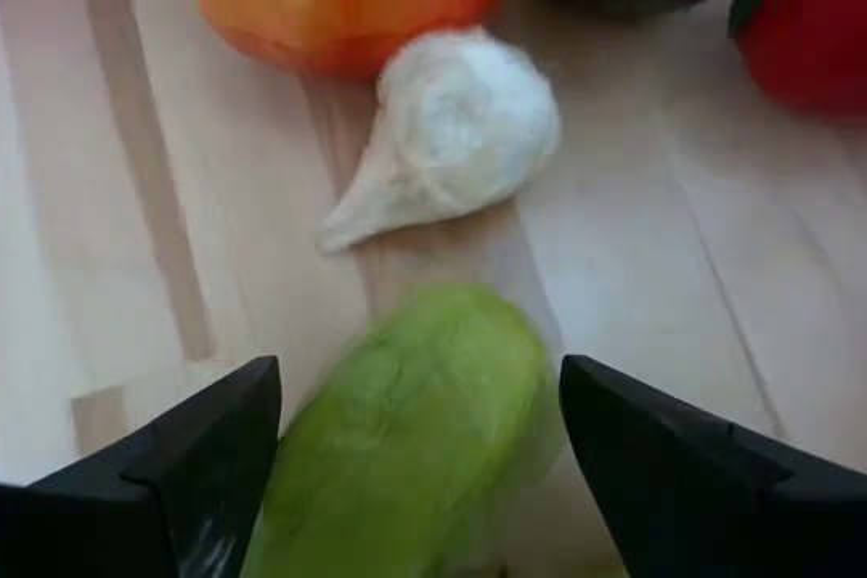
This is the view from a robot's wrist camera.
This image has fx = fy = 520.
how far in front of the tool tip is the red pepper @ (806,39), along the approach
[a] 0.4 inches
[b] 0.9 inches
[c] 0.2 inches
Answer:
[b] 0.9 inches
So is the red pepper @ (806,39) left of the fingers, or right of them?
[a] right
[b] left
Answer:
[a] right
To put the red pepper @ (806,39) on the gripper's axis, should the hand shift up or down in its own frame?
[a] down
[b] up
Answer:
[b] up
